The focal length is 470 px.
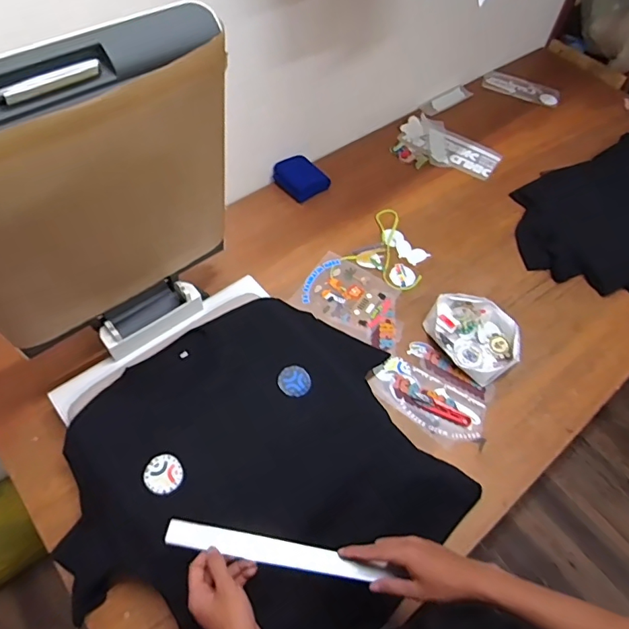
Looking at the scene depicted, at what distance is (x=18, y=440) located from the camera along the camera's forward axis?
0.821 m

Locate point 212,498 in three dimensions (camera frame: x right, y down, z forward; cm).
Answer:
(-15.3, 27.6, 70.4)

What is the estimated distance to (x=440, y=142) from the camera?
1341mm

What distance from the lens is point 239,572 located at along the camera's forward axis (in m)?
0.593

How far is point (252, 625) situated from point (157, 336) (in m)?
0.491

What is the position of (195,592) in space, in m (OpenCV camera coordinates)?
(-0.143, 0.333, 0.558)

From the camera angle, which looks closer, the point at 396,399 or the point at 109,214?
the point at 109,214

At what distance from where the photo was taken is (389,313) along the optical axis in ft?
3.349

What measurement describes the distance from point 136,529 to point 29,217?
0.463 metres

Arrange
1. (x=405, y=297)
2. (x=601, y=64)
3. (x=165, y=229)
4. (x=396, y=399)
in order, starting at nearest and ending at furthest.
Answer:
(x=165, y=229) < (x=396, y=399) < (x=405, y=297) < (x=601, y=64)

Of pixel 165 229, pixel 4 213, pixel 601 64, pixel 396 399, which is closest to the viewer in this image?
pixel 4 213

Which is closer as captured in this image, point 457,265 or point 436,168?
point 457,265

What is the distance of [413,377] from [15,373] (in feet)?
2.518

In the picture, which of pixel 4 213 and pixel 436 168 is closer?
pixel 4 213

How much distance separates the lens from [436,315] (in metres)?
0.997

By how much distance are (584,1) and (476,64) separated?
0.462 m

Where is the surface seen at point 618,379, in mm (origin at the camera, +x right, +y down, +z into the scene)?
(637, 137, 986)

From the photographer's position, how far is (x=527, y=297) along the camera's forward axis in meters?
1.064

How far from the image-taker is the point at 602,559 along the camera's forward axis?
1.538 metres

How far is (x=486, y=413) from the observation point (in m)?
0.916

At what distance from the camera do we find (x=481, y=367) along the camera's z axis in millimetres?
946

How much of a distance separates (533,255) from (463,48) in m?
0.713

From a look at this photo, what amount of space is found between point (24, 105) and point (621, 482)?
2.006 meters
